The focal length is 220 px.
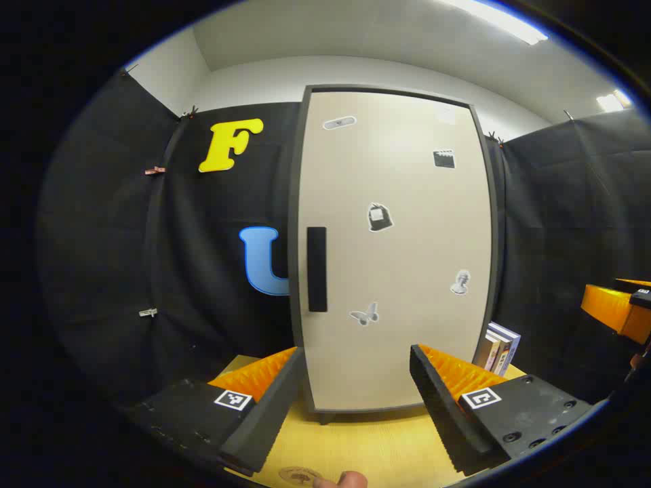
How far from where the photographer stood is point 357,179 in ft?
1.12

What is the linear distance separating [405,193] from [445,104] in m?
0.27

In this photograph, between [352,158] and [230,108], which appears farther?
[230,108]

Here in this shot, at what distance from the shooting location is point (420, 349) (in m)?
0.13

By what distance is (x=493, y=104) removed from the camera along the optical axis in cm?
81.0

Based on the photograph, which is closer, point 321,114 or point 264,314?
point 321,114

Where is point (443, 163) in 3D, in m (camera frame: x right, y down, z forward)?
(0.206, -0.167, 0.321)

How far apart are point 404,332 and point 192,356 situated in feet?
3.74

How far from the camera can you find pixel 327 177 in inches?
13.77

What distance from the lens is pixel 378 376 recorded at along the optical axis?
1.113 ft

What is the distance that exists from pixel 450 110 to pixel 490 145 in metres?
0.82

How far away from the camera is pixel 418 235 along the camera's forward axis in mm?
328

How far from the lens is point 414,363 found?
12.1 centimetres

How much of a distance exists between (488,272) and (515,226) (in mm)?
748

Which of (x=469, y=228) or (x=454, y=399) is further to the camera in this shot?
(x=469, y=228)

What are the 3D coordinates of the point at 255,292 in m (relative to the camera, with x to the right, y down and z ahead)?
(-0.293, 0.225, 0.851)

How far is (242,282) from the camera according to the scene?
33.64 inches

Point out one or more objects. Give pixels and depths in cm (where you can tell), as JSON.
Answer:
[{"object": "round brown coaster", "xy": [298, 475]}, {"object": "black vertical handle", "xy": [317, 269], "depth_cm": 32.2}, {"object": "wooden table", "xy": [371, 447]}, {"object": "tall beige cabinet", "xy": [398, 257], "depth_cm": 33.3}]
